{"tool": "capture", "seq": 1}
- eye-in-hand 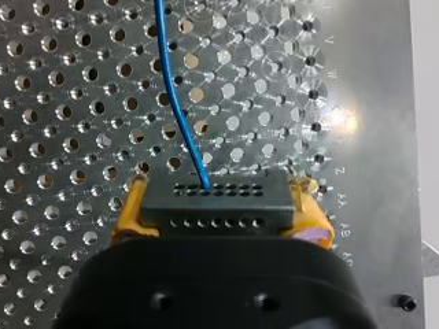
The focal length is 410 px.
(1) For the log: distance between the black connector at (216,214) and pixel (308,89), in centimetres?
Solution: 17 centimetres
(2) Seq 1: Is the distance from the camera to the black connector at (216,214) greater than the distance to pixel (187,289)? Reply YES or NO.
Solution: YES
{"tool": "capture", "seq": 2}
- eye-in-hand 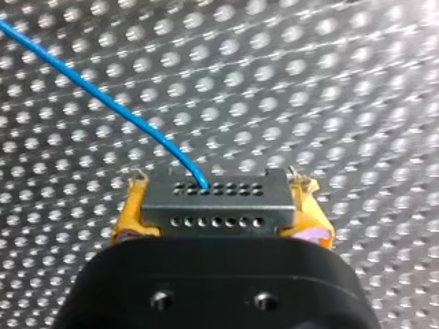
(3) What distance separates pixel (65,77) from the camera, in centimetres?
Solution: 30 centimetres
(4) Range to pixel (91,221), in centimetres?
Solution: 33 centimetres
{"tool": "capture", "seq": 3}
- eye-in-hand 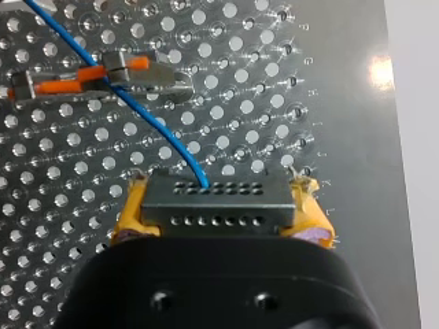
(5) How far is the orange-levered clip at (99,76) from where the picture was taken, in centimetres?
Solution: 12 centimetres
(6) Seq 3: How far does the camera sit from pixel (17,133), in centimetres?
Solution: 29 centimetres
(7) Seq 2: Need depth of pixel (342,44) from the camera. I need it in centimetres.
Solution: 28 centimetres
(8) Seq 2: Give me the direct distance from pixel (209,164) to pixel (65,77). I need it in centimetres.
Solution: 12 centimetres
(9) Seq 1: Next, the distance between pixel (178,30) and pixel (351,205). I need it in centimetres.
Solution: 16 centimetres
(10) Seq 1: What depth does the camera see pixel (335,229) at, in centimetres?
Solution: 28 centimetres
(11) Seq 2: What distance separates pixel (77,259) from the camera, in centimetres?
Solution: 35 centimetres
